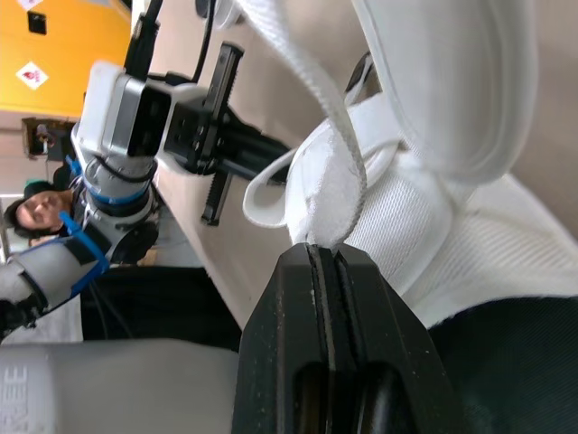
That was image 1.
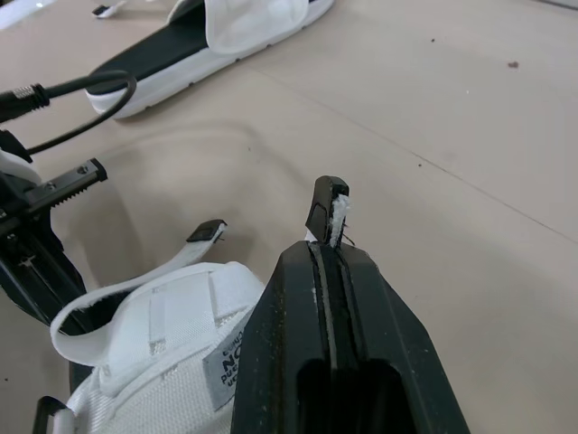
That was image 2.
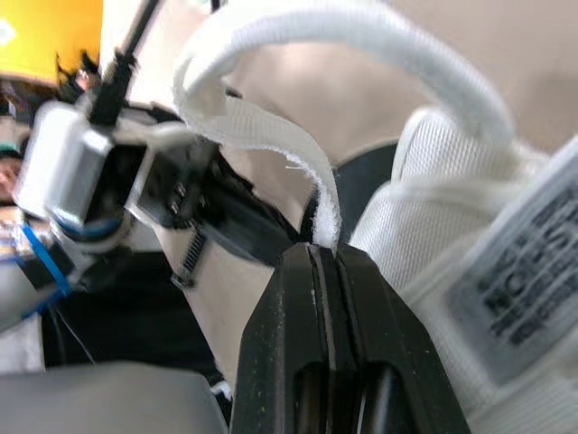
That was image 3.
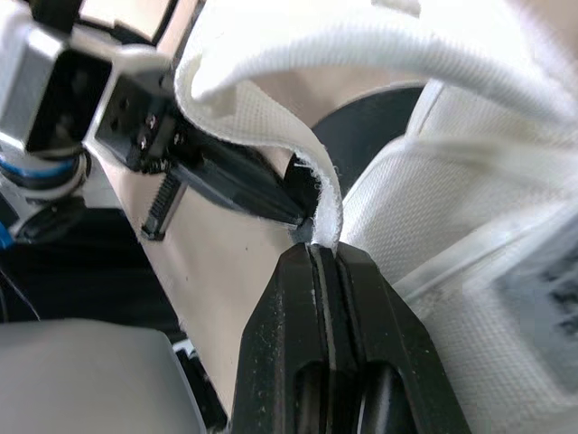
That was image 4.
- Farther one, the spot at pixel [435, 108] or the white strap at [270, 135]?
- the spot at pixel [435, 108]
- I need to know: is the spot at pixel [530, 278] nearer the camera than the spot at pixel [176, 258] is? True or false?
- true
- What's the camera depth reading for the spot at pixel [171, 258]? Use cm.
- 31 cm
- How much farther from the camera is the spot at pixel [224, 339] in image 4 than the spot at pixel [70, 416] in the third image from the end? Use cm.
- 14 cm
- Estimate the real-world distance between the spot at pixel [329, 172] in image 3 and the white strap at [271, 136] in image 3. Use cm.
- 2 cm
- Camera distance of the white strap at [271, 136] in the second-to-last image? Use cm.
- 8 cm
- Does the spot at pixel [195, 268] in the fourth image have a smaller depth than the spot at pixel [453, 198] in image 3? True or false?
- false
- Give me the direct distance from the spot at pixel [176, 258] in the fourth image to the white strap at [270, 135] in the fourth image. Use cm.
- 25 cm
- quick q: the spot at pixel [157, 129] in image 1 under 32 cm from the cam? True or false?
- true
